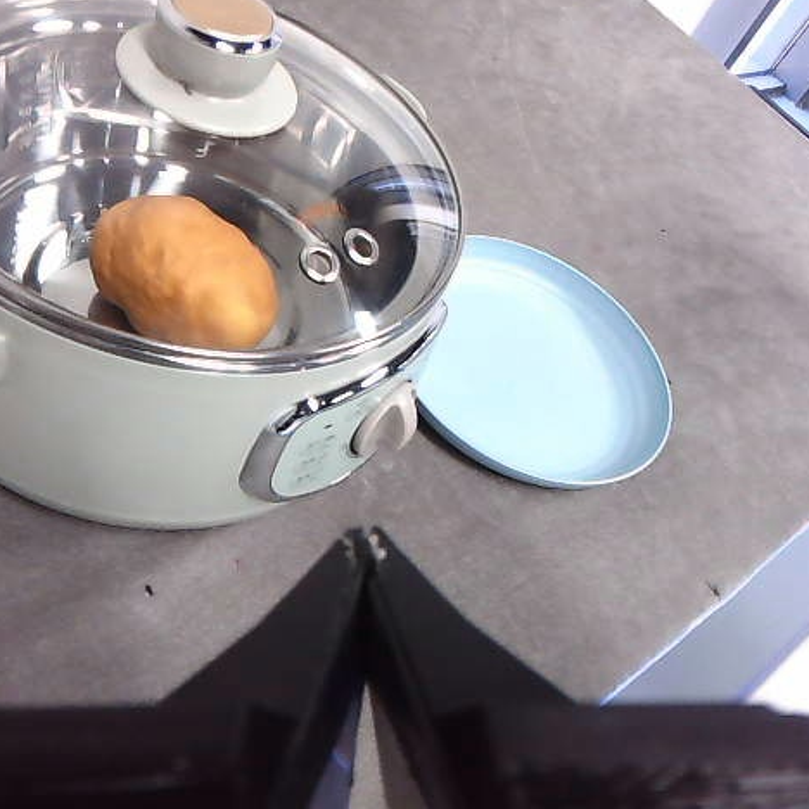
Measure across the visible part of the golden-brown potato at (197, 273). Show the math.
True size ≈ 8.3 cm
Edges: (90, 273), (275, 273)
Size in the image = 275 − 90 = 185 px
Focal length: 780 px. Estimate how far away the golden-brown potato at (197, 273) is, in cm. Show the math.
Distance from the camera = focal length × true size / size in the image = 780 × 8.3 / 185 = 35.0 cm
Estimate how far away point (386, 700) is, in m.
0.100
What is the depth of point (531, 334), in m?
0.531
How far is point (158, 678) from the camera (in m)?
0.328
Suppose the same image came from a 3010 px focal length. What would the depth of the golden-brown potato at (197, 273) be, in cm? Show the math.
Distance from the camera = focal length × true size / size in the image = 3010 × 8.3 / 185 = 135.0 cm
